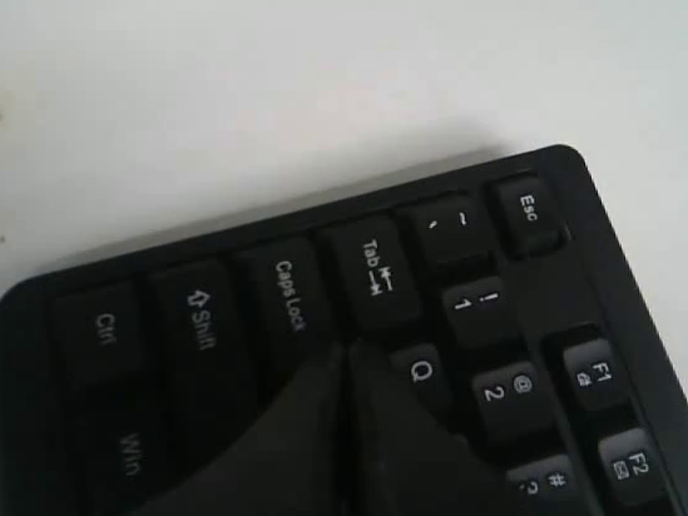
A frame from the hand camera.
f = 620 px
Estimate the depth separation of the spot at 673,65 relative to the spot at 255,417.
1. 58 millimeters
2. 20 millimeters
3. 12 millimeters
4. 34 millimeters
1. 58 millimeters
Estimate the depth separation of the spot at 28,133 relative to the spot at 674,491.
1. 115 millimeters
2. 26 millimeters
3. 70 millimeters
4. 43 millimeters
2. 26 millimeters
Depth to the spot at 156,367, please.
1. 234 millimeters
2. 827 millimeters
3. 440 millimeters
4. 125 millimeters
4. 125 millimeters
How far back from the lens is the spot at 484,356?
1. 239 millimeters
2. 436 millimeters
3. 131 millimeters
3. 131 millimeters
distance camera the spot at 310,282
1. 132 millimeters
2. 79 millimeters
1. 132 millimeters
